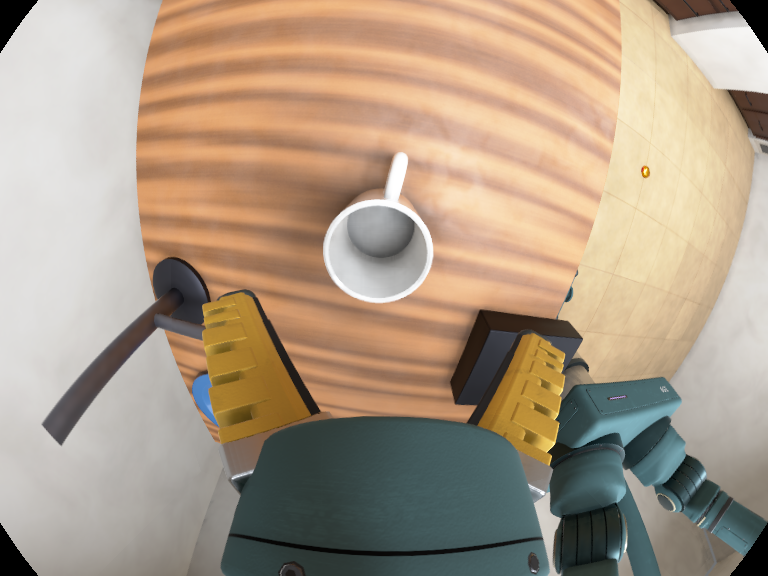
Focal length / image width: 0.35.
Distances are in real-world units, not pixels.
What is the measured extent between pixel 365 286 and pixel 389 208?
87 mm

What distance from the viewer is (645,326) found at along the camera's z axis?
1.505 meters

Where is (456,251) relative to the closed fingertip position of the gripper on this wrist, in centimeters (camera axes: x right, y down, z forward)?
(7.6, -6.3, 16.8)

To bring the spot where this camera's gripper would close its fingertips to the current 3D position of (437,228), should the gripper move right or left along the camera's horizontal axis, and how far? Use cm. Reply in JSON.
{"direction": "right", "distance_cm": 5.4}

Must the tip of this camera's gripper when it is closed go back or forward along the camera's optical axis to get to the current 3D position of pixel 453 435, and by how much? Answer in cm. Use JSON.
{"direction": "back", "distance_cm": 7.6}

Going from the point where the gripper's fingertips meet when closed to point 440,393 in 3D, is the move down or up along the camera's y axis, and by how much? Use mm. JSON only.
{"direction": "down", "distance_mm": 139}

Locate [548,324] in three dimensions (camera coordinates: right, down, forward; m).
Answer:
(0.214, 0.047, 0.306)

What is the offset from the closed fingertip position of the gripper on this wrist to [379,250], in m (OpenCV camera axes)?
(-0.006, -0.062, 0.163)

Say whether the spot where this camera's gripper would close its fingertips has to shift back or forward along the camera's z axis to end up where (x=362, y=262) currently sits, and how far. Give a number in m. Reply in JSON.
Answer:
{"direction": "forward", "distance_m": 0.145}

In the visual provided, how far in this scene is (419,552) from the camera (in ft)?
0.072

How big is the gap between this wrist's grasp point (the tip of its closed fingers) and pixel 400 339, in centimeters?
22.8

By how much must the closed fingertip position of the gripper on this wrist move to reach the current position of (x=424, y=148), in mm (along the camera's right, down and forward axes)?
(37, -157, 119)

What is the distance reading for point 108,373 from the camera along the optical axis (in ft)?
0.534

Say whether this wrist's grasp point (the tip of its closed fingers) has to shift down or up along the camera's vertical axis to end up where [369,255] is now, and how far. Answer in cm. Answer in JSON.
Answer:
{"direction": "up", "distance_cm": 5.7}

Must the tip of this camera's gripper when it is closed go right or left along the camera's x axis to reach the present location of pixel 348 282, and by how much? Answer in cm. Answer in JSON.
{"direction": "left", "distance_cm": 3.0}

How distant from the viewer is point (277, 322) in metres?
0.332

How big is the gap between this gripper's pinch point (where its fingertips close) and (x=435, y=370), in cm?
27.5

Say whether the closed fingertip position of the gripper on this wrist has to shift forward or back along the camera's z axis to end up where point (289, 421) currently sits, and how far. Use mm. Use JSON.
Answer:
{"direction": "back", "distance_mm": 61}

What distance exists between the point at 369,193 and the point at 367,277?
0.240ft

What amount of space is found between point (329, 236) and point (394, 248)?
4.05 inches
